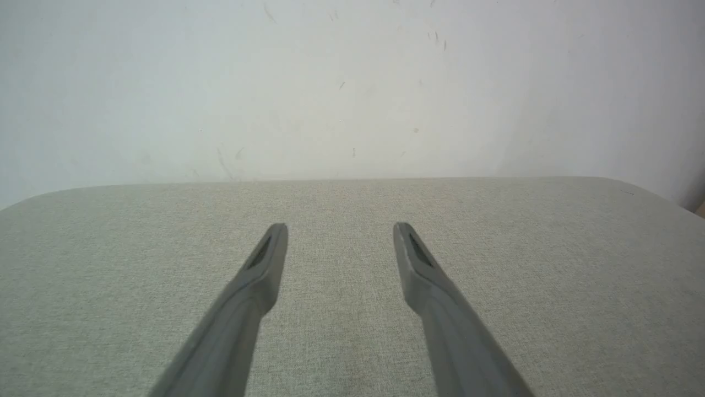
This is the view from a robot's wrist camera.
Query: Find the depth of point <649, 74>. Answer in a sentence.
Result: From the lens, point <649, 74> is about 0.545 m away.
Query: Which is further into the scene, point <284, 328> or point <347, 231>? Answer in a sentence.
Result: Checking point <284, 328> against point <347, 231>, the farther from the camera turns out to be point <347, 231>.
Query: How far away does point <308, 40> sit from the point where this was shot? Answer in a sentence.
Result: From where the picture was taken, point <308, 40> is about 0.446 m away.
Query: In this image, which is closer: point <360, 169> or point <614, 202>? Answer in a sentence.
Result: Between point <360, 169> and point <614, 202>, the one that comes first in depth is point <614, 202>.
Query: 1 m: is point <414, 170> farther than that from the camera?
Result: no
Query: How far off is point <414, 170> from point <284, 328>? Answer in a sentence.
Result: Point <284, 328> and point <414, 170> sit about 0.472 m from each other.
